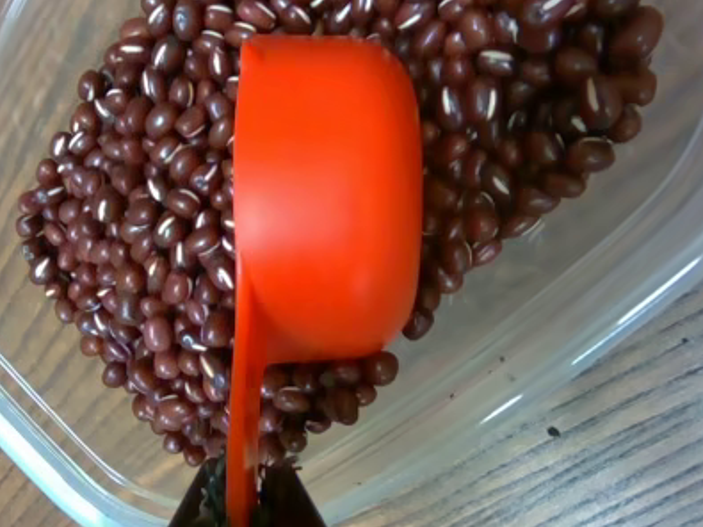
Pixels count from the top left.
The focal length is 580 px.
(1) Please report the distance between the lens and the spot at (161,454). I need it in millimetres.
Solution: It's about 205 mm away.
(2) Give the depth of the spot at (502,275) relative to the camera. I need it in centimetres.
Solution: About 16.0 cm from the camera.
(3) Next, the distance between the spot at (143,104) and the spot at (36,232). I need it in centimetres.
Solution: Somewhere around 4.7 cm.
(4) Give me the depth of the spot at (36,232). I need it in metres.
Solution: 0.136 m, roughly.
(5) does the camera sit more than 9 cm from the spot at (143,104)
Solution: yes
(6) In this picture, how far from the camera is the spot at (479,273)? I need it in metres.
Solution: Roughly 0.161 m.
